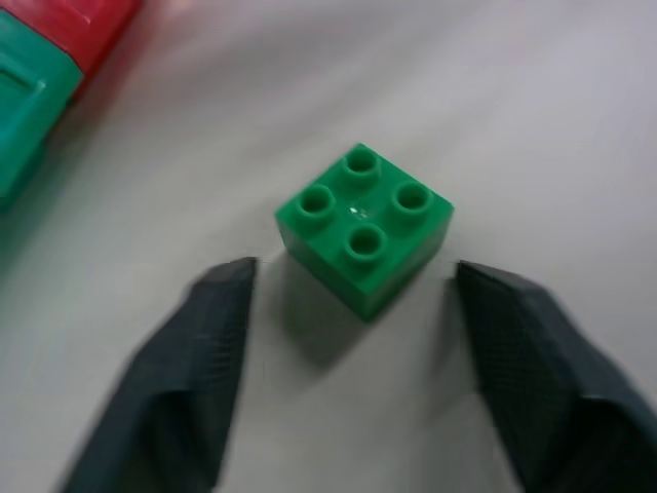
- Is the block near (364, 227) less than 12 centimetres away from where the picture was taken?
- Yes
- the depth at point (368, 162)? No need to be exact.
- 10 centimetres
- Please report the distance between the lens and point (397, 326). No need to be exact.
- 10 centimetres
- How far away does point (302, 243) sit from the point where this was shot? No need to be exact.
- 10 centimetres
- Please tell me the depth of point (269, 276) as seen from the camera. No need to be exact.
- 11 centimetres
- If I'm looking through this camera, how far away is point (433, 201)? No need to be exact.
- 9 centimetres
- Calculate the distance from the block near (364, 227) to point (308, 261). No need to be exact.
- 2 centimetres
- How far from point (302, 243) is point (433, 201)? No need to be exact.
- 3 centimetres
